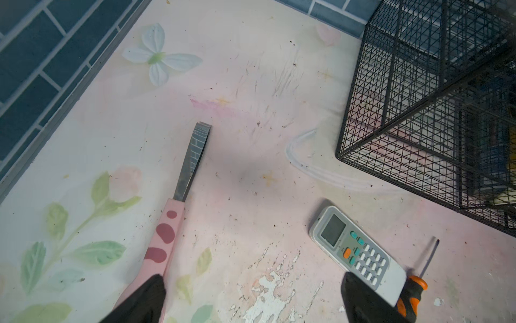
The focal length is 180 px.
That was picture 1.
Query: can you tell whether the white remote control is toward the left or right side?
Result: Right
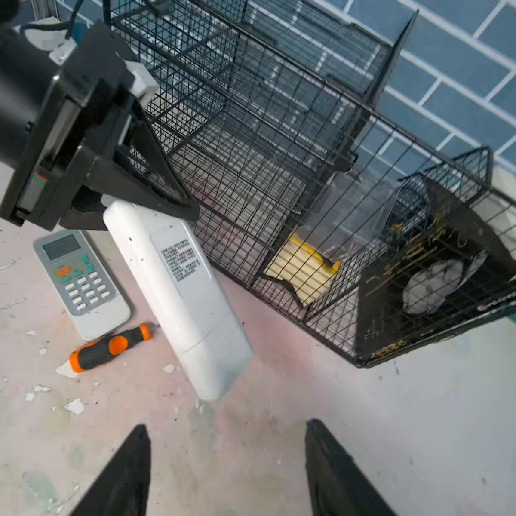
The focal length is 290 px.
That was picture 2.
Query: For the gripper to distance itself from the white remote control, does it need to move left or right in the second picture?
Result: Right
